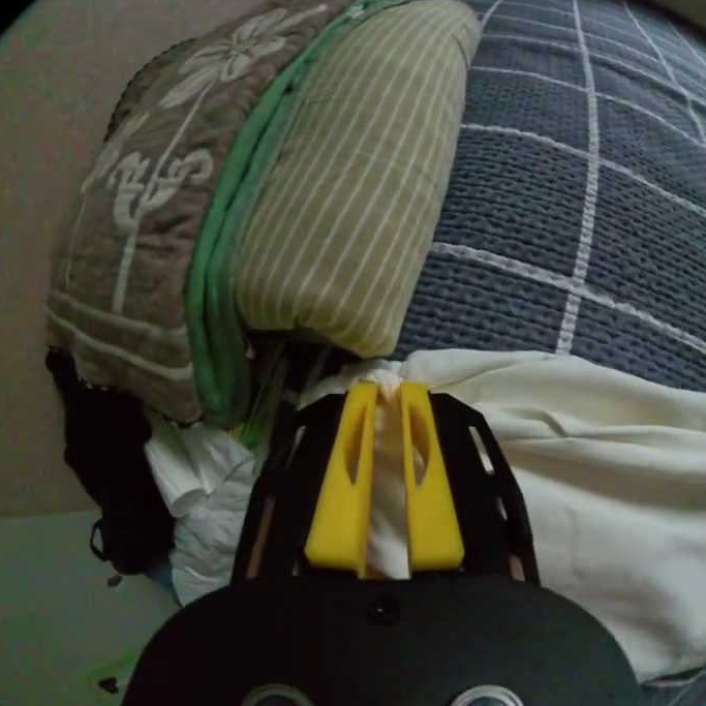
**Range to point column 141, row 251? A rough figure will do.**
Approximately 6in.

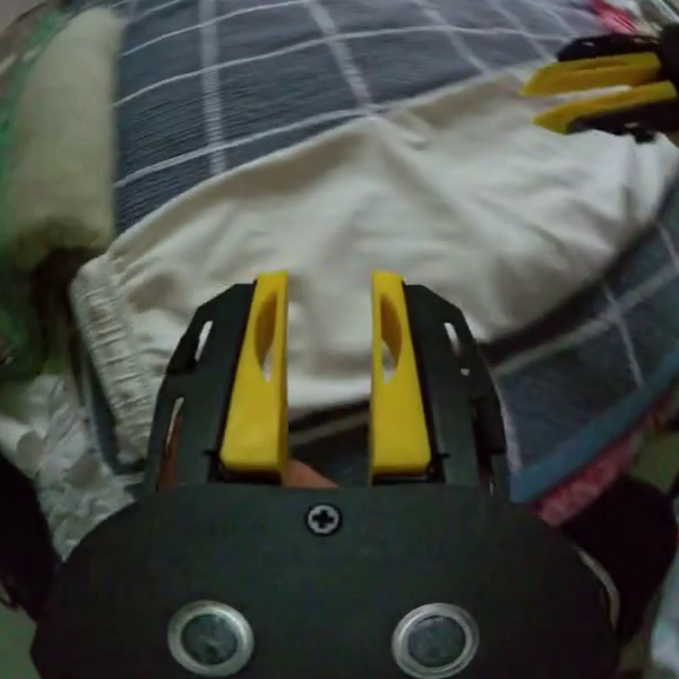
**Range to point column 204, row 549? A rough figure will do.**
Approximately 2in.

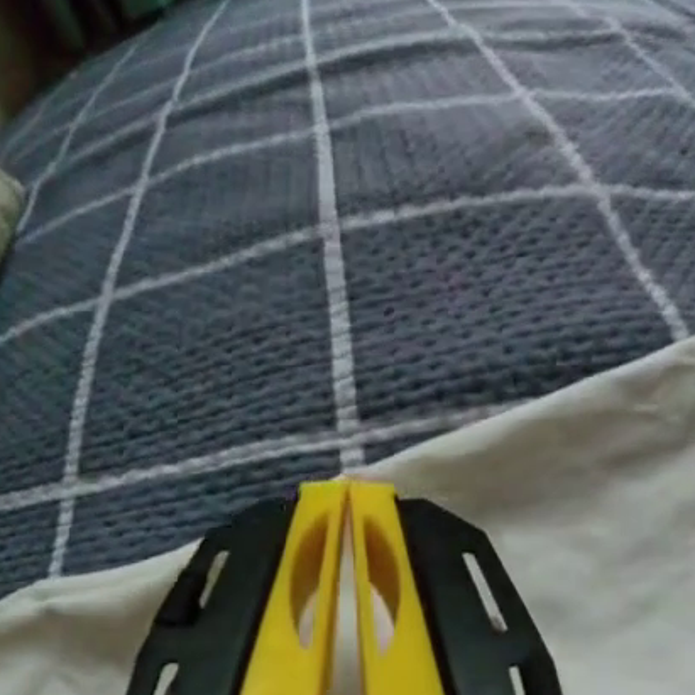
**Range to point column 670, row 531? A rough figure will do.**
Approximately 7in.

